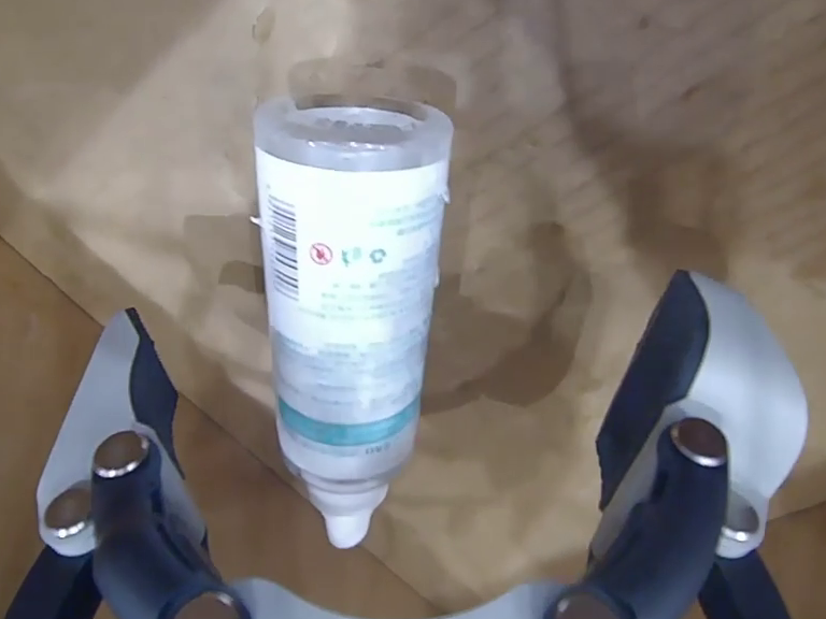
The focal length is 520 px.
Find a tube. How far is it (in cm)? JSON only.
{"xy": [350, 293], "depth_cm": 10.5}
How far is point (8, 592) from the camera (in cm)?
11.2
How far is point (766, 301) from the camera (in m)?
0.14
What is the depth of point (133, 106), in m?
0.13
